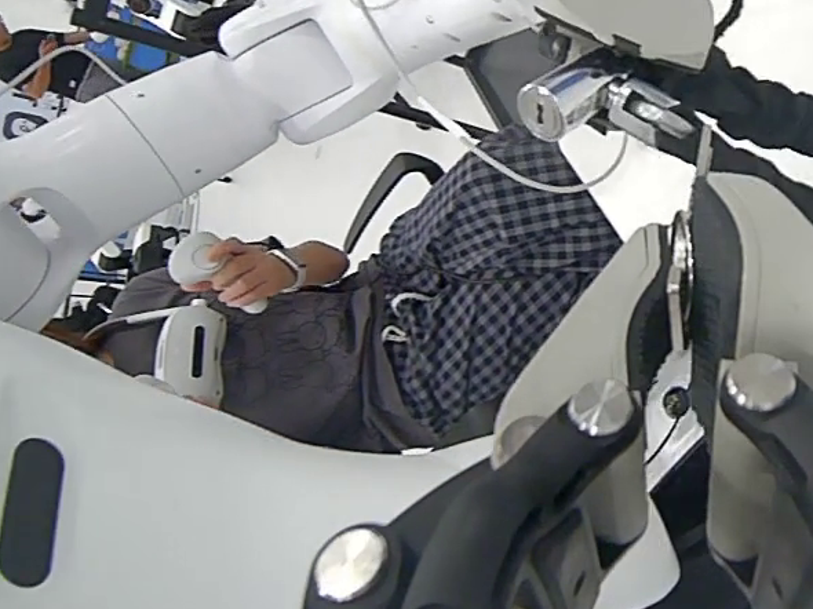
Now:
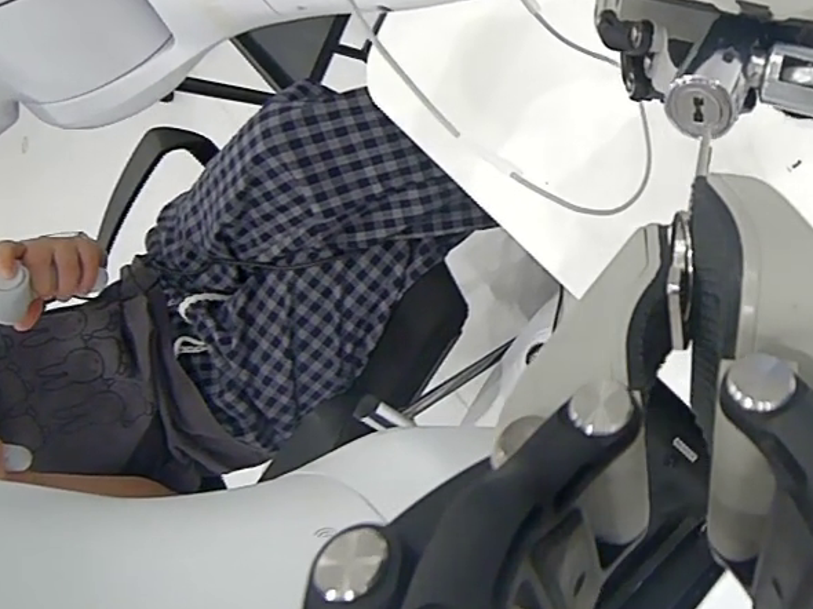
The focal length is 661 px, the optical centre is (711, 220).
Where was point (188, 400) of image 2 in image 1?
[384, 380]
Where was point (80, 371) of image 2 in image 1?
[307, 340]
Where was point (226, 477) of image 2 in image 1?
[403, 451]
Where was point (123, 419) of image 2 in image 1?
[328, 385]
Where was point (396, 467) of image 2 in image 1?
hidden
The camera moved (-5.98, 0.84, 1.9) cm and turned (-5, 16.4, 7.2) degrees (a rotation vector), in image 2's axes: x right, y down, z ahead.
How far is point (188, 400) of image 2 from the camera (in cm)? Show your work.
In image 1: (384, 380)
Lens distortion: too large to triangulate
Estimated depth ≈ 79.6 cm
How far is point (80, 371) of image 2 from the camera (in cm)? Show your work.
In image 1: (307, 340)
Lens distortion: too large to triangulate
Estimated depth ≈ 73.1 cm
